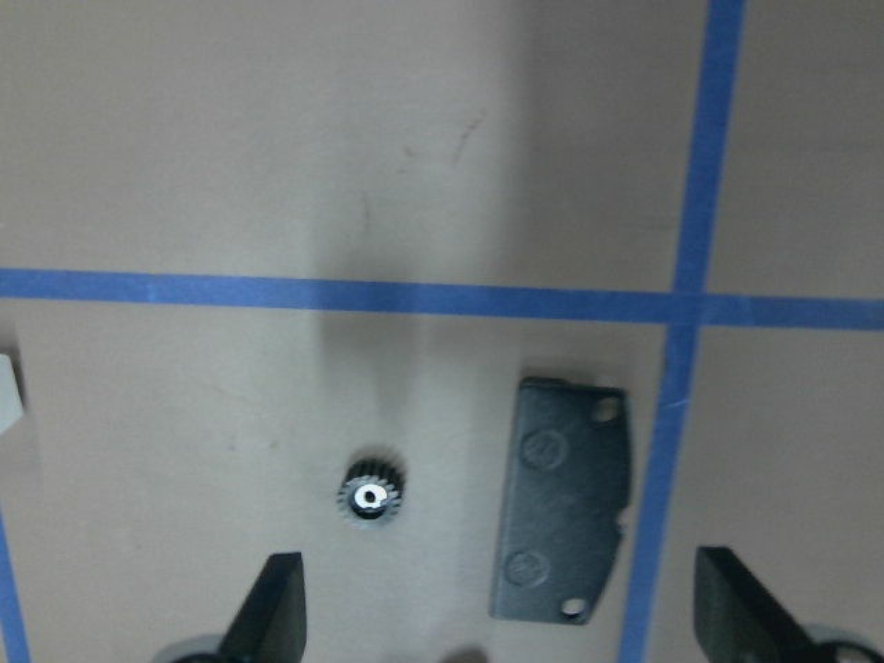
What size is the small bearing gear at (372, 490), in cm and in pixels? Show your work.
Physical size ≈ 2.4 cm
Edge pixels: (357, 527), (384, 462)
Apparent size = √((384 - 357)² + (527 - 462)²) = 70 px
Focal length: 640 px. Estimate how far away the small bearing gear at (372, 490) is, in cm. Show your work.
Depth = focal length × physical size / apparent size = 640 × 2.4 / 70 = 21.9 cm
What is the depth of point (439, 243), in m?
0.199
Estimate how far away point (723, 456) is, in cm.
21.4
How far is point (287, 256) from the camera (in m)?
0.203
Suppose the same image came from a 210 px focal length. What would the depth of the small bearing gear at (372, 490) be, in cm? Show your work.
Depth = focal length × physical size / apparent size = 210 × 2.4 / 70 = 7.2 cm
